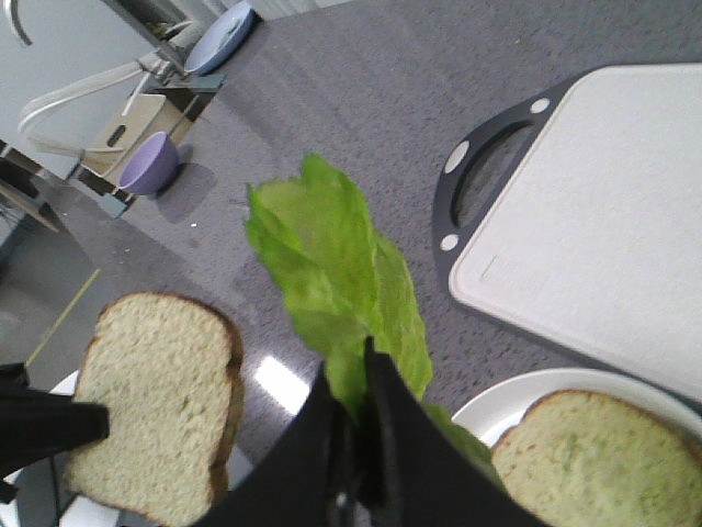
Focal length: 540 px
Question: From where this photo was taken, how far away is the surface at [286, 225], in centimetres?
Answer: 11.0 centimetres.

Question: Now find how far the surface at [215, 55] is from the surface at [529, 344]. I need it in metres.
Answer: 1.099 metres.

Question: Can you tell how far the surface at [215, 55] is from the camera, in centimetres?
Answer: 124.2 centimetres.

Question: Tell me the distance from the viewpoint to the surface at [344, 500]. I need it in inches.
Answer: 3.2 inches.

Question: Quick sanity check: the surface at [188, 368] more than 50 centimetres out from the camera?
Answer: No.

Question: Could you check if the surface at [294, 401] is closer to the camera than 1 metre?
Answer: Yes.

